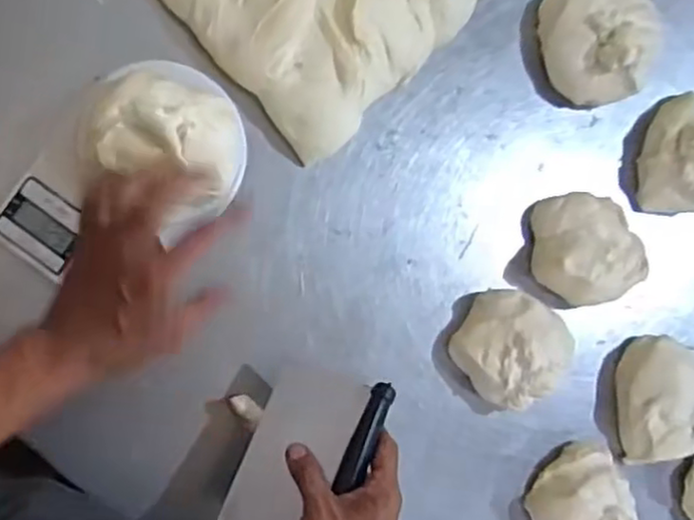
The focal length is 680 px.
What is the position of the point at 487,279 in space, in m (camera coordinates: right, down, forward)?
(0.126, 0.020, 0.677)

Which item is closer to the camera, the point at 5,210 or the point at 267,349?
the point at 5,210

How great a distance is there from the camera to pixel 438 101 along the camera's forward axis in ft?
2.247

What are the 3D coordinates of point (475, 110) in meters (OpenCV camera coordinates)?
(0.117, -0.142, 0.700)

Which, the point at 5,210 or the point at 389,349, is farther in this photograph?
the point at 389,349

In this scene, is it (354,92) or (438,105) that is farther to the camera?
(438,105)

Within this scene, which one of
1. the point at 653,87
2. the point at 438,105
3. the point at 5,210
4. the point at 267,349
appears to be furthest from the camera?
the point at 653,87

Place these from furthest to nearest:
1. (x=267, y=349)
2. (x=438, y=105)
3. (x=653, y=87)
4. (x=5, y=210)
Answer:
(x=653, y=87), (x=438, y=105), (x=267, y=349), (x=5, y=210)

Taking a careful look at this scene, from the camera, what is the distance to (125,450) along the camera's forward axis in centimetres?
55.3

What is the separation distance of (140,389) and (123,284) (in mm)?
164

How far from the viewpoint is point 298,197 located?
625 mm

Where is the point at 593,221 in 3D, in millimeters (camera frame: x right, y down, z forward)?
(221, -33, 686)

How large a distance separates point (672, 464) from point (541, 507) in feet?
0.498

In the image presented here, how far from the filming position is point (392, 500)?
0.512m

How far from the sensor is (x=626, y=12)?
0.708 meters

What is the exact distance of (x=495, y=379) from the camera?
63.6 centimetres

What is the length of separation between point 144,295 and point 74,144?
0.606ft

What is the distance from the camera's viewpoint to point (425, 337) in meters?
0.653

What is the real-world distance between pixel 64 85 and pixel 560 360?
504 millimetres

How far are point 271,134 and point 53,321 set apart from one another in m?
0.273

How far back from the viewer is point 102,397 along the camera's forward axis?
1.791 ft

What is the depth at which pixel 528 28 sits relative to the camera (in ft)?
2.394

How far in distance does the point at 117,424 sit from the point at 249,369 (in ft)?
0.411
